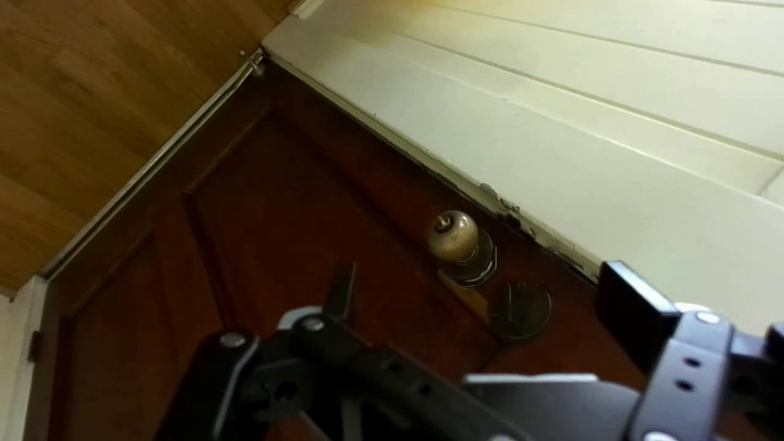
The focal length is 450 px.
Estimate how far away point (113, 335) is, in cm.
85.2
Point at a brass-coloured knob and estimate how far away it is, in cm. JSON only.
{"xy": [453, 233], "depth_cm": 44.1}
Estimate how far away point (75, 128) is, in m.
1.10
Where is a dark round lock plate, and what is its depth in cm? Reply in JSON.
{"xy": [521, 307], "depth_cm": 43.4}
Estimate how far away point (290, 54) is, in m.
1.03
